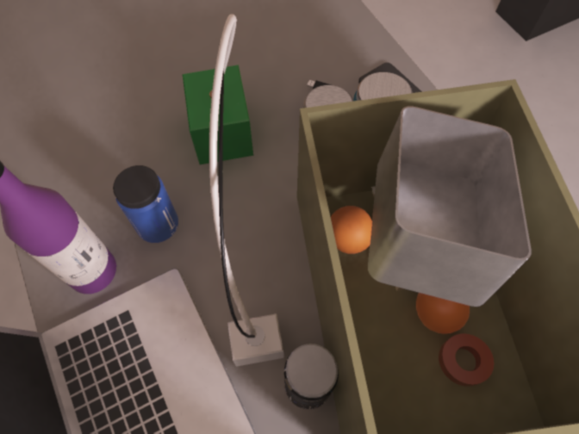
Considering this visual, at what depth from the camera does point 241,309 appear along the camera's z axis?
599 mm

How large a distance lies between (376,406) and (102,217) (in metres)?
0.50

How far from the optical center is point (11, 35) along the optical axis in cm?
94.1

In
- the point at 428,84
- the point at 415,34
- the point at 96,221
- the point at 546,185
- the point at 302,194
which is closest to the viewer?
the point at 546,185

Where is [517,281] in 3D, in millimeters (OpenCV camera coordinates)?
(291, 82, 644)

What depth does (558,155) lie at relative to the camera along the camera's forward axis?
1.69m

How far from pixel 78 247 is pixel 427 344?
479 mm

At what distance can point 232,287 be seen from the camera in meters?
0.58

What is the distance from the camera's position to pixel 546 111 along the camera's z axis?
1777 mm

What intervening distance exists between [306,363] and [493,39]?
5.926 feet

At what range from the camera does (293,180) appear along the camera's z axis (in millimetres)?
791

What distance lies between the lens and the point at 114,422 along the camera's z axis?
614 mm

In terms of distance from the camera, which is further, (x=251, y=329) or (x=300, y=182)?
(x=300, y=182)

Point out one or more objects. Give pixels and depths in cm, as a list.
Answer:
- jar (310, 375): 53.0 cm
- bottle (45, 226): 53.1 cm

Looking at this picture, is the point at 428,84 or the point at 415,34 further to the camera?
the point at 415,34

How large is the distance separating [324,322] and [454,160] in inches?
10.28

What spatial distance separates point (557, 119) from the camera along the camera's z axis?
176.1 centimetres

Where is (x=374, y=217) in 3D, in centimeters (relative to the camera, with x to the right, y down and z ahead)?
(9.5, 0.1, 55.5)
